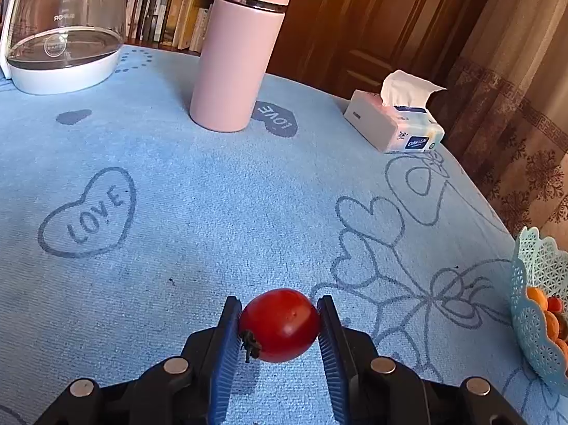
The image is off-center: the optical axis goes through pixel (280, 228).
From the gripper camera's point of view, where exactly is the pink tumbler? Please answer with x, y, z in cm using the axes x right, y up, z forward. (-3.0, 15.2, 24.0)
